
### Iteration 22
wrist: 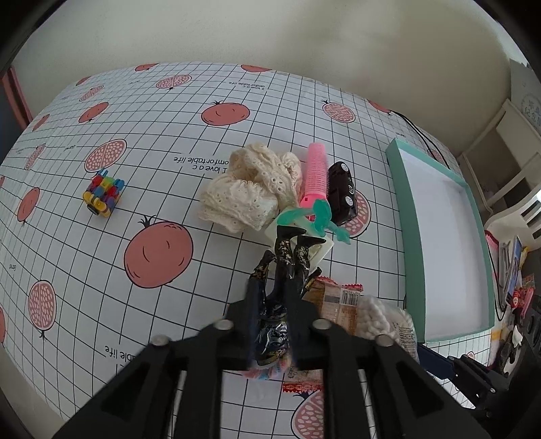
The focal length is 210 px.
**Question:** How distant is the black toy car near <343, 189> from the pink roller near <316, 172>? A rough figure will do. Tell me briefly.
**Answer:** Roughly 4 cm in a straight line.


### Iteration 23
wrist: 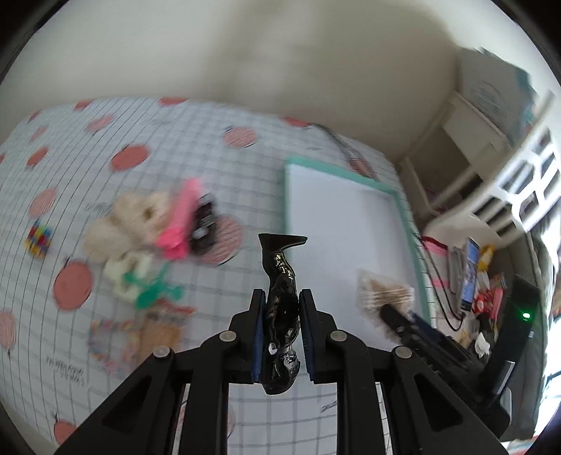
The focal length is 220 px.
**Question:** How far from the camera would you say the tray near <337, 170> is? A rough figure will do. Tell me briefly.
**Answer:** It's roughly 40 cm from the lens.

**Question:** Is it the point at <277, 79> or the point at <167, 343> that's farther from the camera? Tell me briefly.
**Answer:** It's the point at <277, 79>.

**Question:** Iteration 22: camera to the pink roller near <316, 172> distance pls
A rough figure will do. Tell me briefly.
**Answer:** 22 cm from the camera.

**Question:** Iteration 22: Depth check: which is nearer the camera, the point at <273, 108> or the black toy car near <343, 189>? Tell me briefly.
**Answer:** It's the black toy car near <343, 189>.

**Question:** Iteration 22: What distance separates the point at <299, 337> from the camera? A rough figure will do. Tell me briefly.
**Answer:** The camera is 7 cm from the point at <299, 337>.

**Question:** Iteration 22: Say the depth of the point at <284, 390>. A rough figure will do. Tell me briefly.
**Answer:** Roughly 14 cm.

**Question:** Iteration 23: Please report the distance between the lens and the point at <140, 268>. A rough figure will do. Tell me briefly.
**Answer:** I'd estimate 21 cm.

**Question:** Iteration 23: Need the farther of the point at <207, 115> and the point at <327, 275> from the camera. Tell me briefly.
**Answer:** The point at <207, 115> is further away.

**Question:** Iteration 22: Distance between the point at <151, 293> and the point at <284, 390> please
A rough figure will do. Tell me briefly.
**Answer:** My estimate is 14 cm.

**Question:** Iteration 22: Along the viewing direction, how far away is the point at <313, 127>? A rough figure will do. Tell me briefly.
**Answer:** I'd say 29 cm.

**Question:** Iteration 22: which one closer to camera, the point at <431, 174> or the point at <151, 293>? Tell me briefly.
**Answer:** The point at <151, 293> is closest.

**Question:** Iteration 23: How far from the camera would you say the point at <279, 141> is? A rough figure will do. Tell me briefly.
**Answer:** The depth is 41 cm.

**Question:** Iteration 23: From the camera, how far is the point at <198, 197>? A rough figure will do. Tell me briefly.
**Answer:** About 29 cm from the camera.

